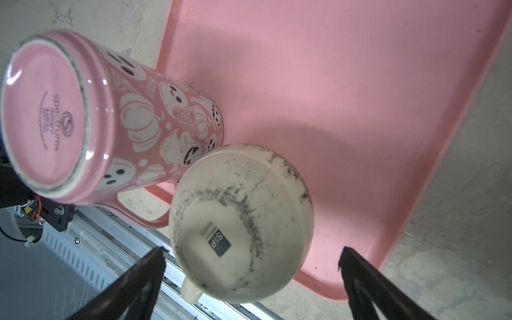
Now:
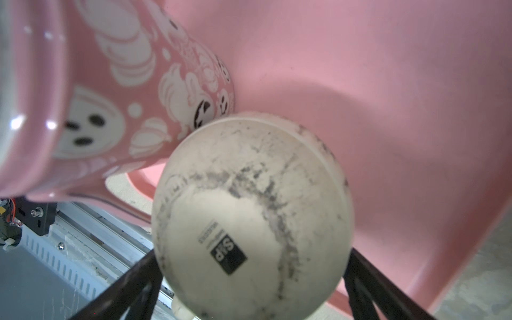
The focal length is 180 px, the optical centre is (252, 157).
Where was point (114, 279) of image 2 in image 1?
[121, 268]
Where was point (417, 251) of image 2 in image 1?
[364, 242]
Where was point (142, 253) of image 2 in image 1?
[146, 245]
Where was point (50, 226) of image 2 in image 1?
[69, 223]
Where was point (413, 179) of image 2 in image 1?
[359, 184]
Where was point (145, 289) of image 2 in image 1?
on the gripper
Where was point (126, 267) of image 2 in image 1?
[132, 258]
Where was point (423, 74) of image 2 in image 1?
[361, 105]
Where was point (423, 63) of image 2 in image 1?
[360, 98]
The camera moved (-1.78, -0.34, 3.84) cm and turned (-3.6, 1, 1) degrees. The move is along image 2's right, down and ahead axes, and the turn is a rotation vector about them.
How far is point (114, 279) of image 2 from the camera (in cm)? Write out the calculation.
In image 1: (121, 268)
Lens distortion: small, but non-square pixels can throw off triangulation
Estimated depth ≈ 21.6 cm
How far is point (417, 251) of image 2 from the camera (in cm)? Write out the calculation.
In image 1: (364, 242)
Lens distortion: small, but non-square pixels can throw off triangulation
Estimated depth ≈ 12.4 cm
